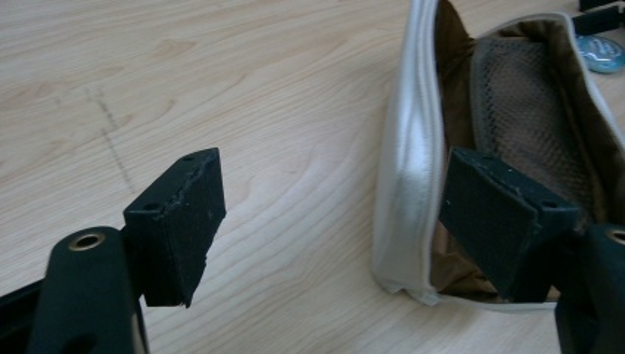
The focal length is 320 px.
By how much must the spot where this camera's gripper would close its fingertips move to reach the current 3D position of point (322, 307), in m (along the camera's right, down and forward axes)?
(0.001, 0.079, 0.075)

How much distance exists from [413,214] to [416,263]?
0.095 feet

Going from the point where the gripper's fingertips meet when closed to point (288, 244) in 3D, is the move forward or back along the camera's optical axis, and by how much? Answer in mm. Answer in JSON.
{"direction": "forward", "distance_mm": 95}

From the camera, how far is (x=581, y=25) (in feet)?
1.155

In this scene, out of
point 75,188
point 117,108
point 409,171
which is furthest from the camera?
point 117,108

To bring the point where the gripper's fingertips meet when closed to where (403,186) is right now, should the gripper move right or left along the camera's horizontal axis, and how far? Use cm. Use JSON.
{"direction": "right", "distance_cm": 3.1}

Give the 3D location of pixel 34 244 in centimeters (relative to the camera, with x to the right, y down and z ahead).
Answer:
(-16.2, 3.9, 18.5)

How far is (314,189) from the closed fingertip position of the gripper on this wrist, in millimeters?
118

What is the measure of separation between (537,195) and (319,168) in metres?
0.167

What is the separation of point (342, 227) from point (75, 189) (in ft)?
0.575

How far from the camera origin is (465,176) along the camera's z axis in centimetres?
9.3

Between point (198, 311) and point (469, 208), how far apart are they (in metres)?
0.153

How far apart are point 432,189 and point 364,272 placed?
3.51 inches

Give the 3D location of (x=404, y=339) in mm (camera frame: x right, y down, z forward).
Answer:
(51, 90, 177)

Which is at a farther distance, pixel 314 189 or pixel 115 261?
pixel 314 189

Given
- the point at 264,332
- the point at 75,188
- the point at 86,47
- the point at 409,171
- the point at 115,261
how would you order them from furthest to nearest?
the point at 86,47 > the point at 75,188 > the point at 264,332 > the point at 409,171 > the point at 115,261

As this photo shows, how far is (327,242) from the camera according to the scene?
8.09 inches

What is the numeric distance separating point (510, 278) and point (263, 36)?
301 mm

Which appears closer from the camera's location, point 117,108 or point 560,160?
point 560,160

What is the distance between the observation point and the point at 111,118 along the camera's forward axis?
237mm

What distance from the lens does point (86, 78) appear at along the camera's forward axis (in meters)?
0.256

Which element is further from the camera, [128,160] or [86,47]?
[86,47]

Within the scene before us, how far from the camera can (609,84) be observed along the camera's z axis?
1.081ft

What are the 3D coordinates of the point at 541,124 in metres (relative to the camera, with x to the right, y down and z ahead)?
(0.141, -0.032, 0.196)

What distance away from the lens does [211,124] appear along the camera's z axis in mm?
244

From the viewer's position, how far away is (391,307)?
185 millimetres

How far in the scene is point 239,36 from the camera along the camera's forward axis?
307 mm
